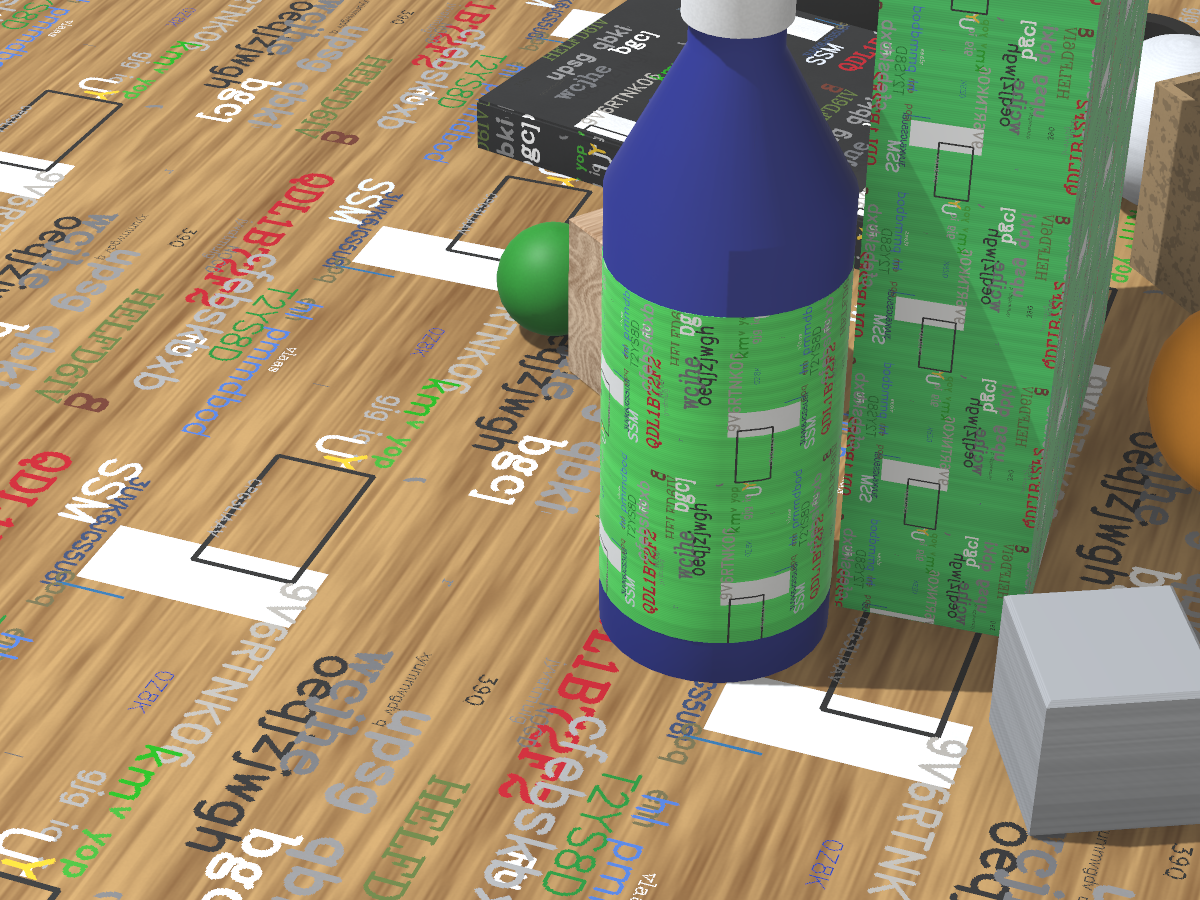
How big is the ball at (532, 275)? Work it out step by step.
Physical span ≈ 3.6 cm
Edge pixels: (532, 226), (532, 331)
Span in pixels = 331 − 226 = 105 px
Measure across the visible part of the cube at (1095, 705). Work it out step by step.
Physical span ≈ 6.6 cm
Edge pixels: (1088, 590), (1103, 830)
Span in pixels = √((1103 − 1088)² + (830 − 590)²) = 240 px
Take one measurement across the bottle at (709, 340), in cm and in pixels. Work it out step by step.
Physical span ≈ 6.8 cm
Edge pixels: (601, 339), (848, 342)
Span in pixels = √((848 − 601)² + (342 − 339)²) = 247 px
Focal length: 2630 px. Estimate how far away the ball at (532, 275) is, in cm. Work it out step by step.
Depth = focal length × physical span / span in pixels = 2630 × 3.6 / 105 = 90.2 cm
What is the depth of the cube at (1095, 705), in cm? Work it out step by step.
Depth = focal length × physical span / span in pixels = 2630 × 6.6 / 240 = 72.3 cm
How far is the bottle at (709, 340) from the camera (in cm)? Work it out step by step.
Depth = focal length × physical span / span in pixels = 2630 × 6.8 / 247 = 72.4 cm
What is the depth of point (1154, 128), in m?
0.93
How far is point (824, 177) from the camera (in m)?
0.69
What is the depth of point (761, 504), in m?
0.73
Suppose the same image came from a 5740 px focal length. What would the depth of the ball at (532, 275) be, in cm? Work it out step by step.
Depth = focal length × physical span / span in pixels = 5740 × 3.6 / 105 = 196.8 cm
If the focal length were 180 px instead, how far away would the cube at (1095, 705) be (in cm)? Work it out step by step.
Depth = focal length × physical span / span in pixels = 180 × 6.6 / 240 = 5.0 cm
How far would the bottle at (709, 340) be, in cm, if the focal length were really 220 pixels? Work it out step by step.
Depth = focal length × physical span / span in pixels = 220 × 6.8 / 247 = 6.1 cm
